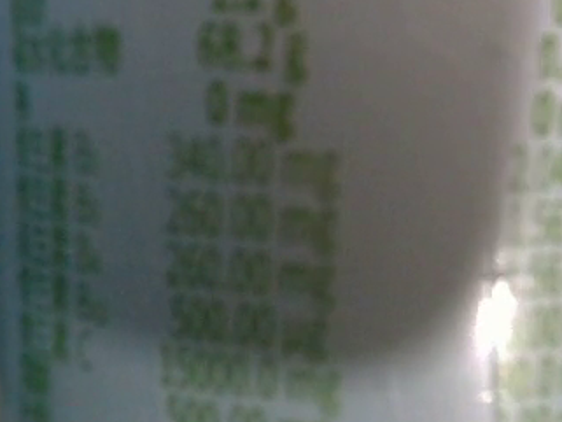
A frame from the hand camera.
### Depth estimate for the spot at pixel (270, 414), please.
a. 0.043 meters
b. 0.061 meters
a.

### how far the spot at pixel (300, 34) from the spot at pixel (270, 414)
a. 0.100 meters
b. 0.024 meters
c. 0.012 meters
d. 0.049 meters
b.

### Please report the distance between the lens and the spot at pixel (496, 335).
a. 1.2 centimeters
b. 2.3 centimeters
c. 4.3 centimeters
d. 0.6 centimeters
c.

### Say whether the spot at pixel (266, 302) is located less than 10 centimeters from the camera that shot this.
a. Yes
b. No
a.

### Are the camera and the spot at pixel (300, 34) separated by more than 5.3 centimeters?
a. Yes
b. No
b.

